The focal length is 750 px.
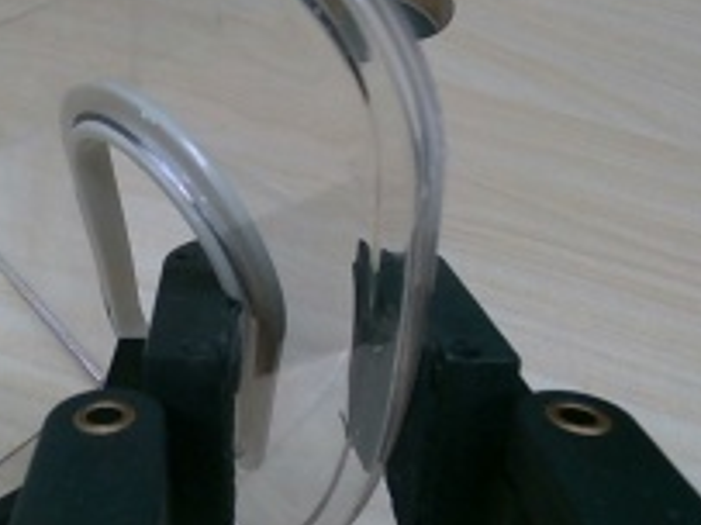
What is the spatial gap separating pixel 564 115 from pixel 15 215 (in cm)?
18.0

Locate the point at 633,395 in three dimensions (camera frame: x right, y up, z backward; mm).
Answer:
(71, -34, -206)

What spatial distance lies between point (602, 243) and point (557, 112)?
54 mm

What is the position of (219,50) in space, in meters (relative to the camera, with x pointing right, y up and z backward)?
(-0.014, 0.022, -0.077)

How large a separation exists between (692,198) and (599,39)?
7.5cm

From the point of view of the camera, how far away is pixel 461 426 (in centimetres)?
7.9

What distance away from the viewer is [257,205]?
0.276 feet

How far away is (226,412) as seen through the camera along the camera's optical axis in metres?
0.08

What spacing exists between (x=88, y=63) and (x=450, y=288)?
0.184ft

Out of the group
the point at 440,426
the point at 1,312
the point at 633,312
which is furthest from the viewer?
the point at 633,312

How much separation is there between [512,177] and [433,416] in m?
0.17

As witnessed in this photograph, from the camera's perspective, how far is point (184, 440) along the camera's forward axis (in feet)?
0.25

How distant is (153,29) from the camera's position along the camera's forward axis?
8.2 centimetres

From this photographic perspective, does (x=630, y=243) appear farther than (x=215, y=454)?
Yes

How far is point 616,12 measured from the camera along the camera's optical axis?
302 mm

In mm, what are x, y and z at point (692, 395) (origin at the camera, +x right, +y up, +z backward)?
(87, -34, -209)

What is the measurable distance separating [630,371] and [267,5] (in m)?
0.17

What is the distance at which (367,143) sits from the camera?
0.07 meters

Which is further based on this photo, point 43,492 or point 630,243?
point 630,243

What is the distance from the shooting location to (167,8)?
79 millimetres

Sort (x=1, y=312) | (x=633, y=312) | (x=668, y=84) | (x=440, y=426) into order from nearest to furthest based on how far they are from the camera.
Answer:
1. (x=440, y=426)
2. (x=1, y=312)
3. (x=633, y=312)
4. (x=668, y=84)

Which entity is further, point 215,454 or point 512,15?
point 512,15

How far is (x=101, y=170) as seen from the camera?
12.0cm
